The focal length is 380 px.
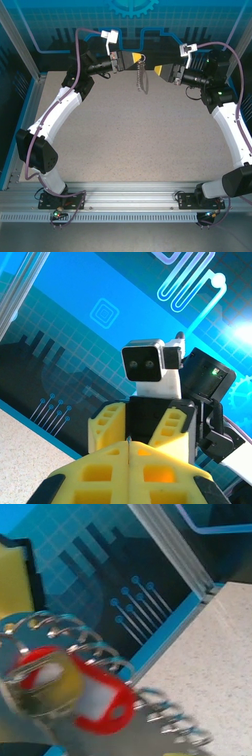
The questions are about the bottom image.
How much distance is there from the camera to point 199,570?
0.946 metres

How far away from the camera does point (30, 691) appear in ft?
0.396

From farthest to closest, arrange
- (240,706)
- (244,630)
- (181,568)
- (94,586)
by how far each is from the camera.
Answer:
(181,568), (94,586), (244,630), (240,706)

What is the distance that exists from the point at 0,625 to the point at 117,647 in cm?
79.8

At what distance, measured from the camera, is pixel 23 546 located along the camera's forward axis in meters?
0.219

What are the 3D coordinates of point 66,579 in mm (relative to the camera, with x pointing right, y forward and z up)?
(-131, 828, 111)

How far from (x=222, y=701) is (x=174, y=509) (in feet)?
1.362

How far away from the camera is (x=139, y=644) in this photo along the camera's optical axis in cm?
95.1

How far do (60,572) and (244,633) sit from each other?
0.391m

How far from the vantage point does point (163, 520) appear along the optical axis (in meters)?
0.876

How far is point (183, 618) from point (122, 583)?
17.5 centimetres

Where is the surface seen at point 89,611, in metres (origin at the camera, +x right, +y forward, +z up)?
(-0.084, 0.870, 0.042)

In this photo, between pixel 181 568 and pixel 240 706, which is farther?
pixel 181 568

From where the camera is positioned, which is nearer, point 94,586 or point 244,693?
point 244,693

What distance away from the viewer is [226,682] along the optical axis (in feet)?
2.291

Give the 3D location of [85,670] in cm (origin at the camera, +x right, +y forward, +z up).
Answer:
(-1.3, 12.4, -1.3)

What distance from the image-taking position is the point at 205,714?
67.4 cm

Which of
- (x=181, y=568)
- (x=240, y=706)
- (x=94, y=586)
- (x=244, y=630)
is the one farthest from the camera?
(x=181, y=568)

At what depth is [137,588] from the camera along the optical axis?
91.6cm

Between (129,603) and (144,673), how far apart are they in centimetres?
16.9

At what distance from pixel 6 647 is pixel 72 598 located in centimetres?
72.8

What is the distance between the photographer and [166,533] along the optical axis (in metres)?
0.893

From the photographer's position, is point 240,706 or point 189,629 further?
point 189,629
